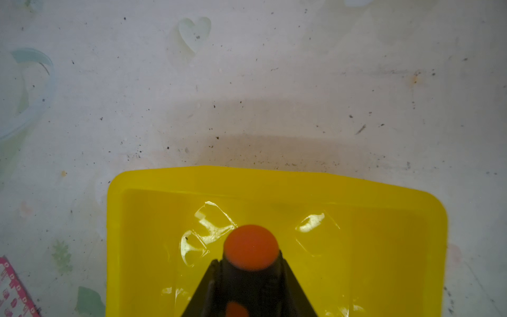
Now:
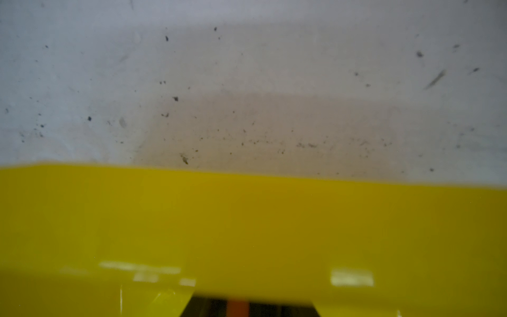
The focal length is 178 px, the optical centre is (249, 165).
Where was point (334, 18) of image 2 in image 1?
[304, 97]
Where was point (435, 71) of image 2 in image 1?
[360, 125]
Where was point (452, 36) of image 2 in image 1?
[367, 107]
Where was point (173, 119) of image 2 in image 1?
[215, 149]
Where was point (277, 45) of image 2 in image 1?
[274, 110]
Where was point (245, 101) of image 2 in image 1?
[256, 139]
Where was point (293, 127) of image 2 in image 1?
[283, 154]
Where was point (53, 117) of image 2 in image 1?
[147, 147]
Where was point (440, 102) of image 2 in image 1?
[364, 141]
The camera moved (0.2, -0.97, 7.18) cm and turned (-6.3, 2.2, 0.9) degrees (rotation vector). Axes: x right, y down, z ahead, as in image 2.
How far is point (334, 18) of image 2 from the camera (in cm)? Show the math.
Same point in image 1: (304, 97)
Lens distortion: small, but non-square pixels can throw off triangulation
Depth by eye ≈ 8.8 cm
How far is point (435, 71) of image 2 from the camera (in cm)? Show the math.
Same point in image 1: (360, 125)
Lens distortion: small, but non-square pixels can throw off triangulation
Depth by eye ≈ 8.8 cm
